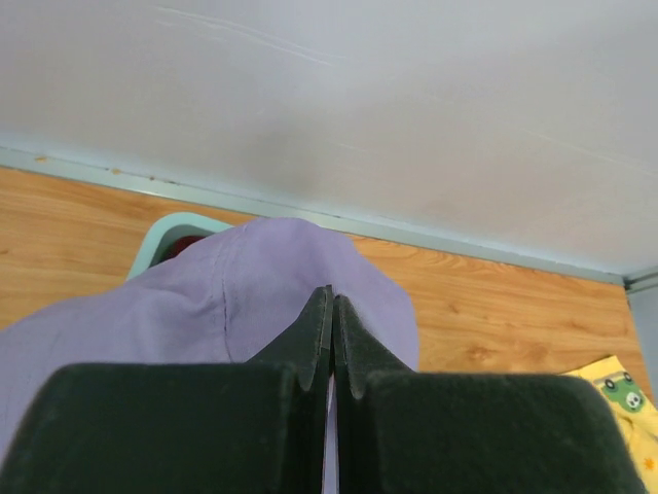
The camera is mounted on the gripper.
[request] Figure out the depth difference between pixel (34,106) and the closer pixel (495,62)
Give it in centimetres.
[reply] 6.1
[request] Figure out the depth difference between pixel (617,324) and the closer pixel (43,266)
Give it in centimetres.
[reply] 29.6
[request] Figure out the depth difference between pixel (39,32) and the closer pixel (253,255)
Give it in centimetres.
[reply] 11.8
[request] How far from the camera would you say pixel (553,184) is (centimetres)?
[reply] 50.3
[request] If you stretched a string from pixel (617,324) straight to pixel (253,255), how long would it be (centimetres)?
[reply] 75.8
